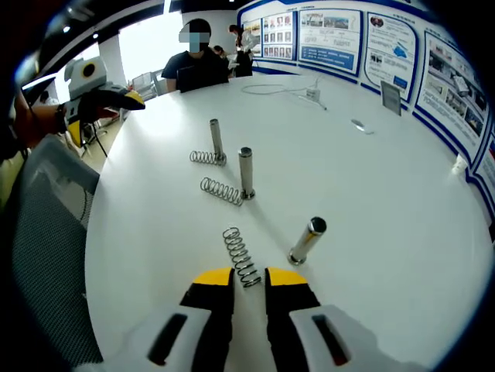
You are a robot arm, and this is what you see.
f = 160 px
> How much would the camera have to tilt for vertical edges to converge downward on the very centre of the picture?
about 44 deg
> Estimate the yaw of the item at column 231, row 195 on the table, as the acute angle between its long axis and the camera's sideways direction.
about 29 deg
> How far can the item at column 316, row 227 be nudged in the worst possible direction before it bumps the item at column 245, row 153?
about 7.1 cm
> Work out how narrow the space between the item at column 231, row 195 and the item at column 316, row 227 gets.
about 7.0 cm
